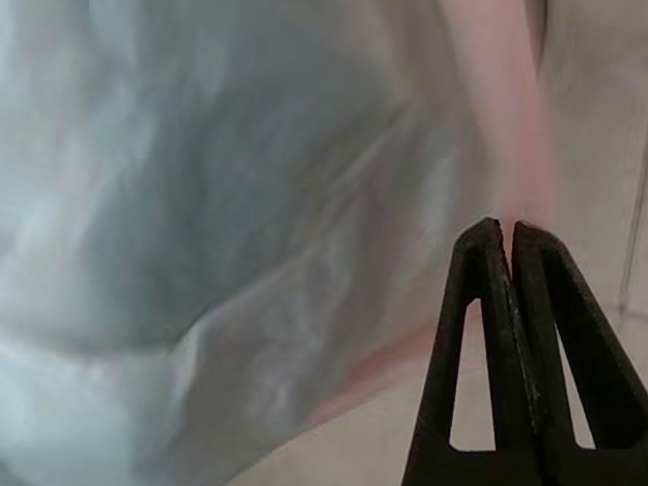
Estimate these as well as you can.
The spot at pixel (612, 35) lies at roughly 28.7 cm from the camera.
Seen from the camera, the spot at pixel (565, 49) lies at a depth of 30.0 cm.
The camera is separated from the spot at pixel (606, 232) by 31.1 cm.
